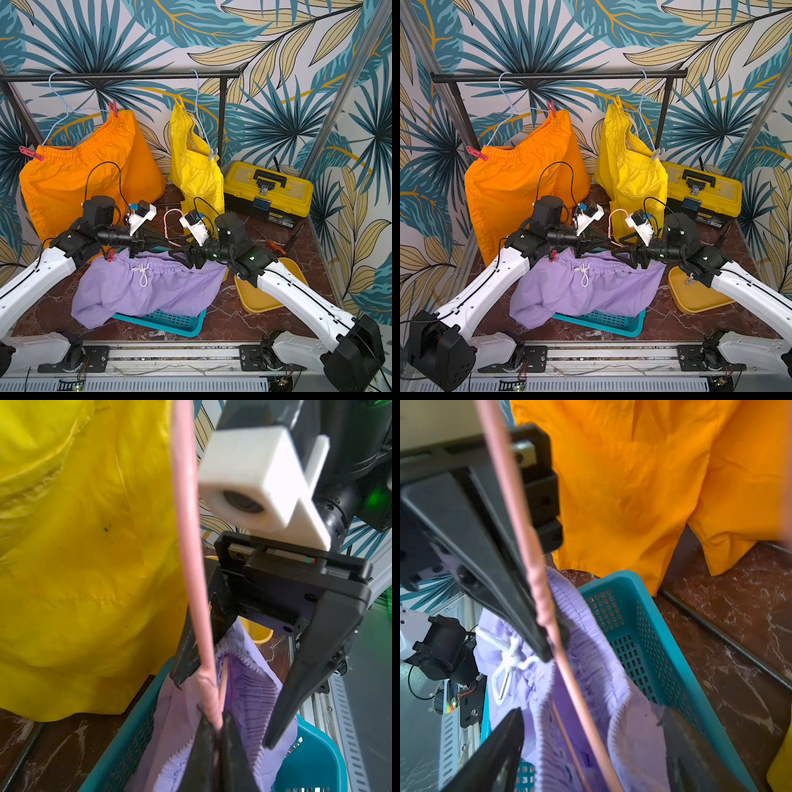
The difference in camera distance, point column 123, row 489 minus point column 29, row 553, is -2.1 inches.
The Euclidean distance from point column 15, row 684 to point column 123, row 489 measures 10.7 inches.
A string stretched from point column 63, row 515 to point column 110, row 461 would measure 2.7 inches.
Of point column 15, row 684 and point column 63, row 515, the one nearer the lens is point column 63, row 515.
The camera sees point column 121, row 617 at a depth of 9.6 inches.
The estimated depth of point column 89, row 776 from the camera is 8.5 inches.
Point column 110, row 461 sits 6.5 inches from the camera.
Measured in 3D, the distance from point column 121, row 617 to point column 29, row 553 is 4.0 inches.
